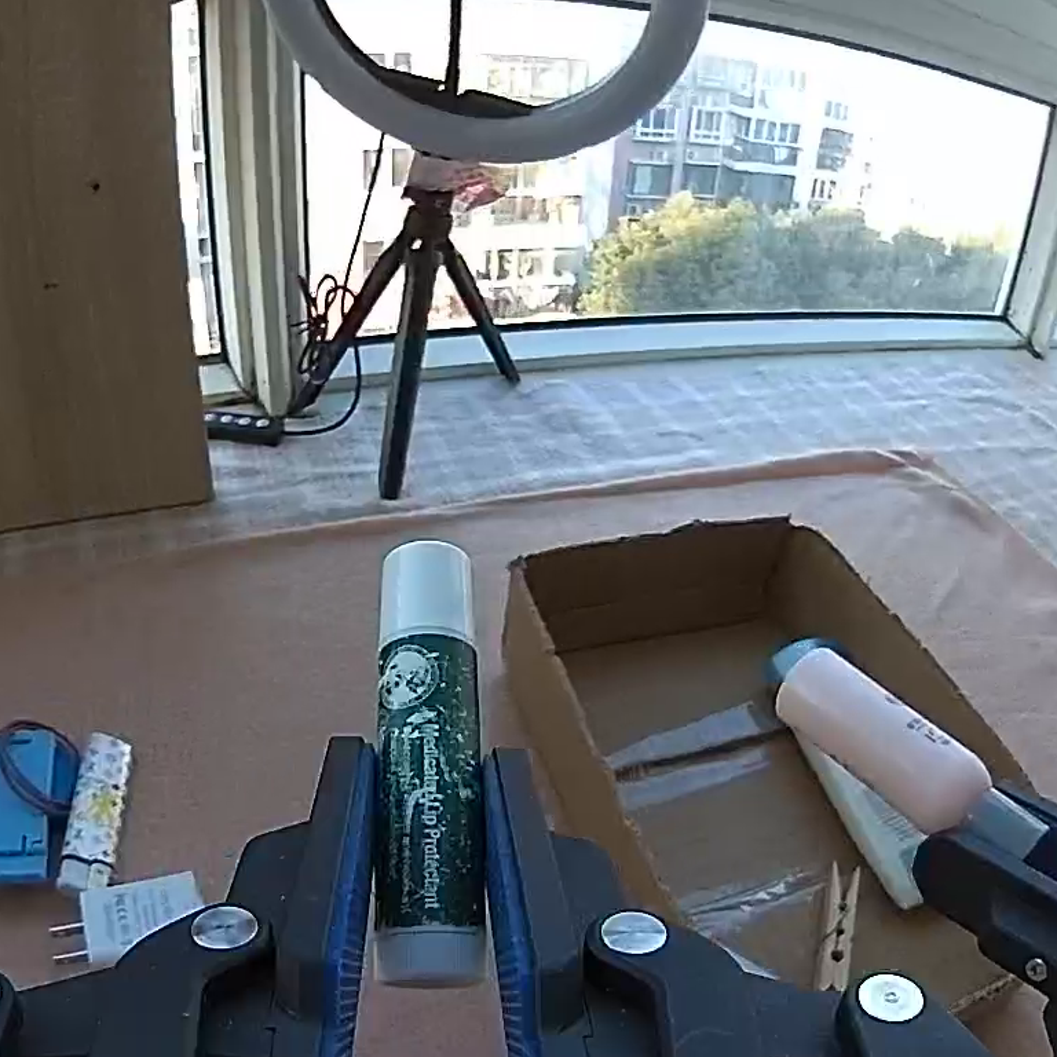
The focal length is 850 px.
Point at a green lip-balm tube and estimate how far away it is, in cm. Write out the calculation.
Location: (427, 761)
Edges: (379, 764), (480, 762)
Size in pixels = √((480 - 379)² + (764 - 762)²) = 101 px
Physical size ≈ 1.4 cm
Depth = focal length · physical size / size in pixels = 850 · 1.4 / 101 = 11.8 cm
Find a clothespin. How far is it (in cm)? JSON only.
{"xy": [833, 926], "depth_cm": 28.9}
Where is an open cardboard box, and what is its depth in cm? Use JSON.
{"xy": [534, 644], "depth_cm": 34.9}
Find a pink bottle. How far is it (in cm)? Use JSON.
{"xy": [878, 737], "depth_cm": 15.6}
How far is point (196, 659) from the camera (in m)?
0.41
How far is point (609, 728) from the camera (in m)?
0.38
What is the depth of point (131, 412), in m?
0.49
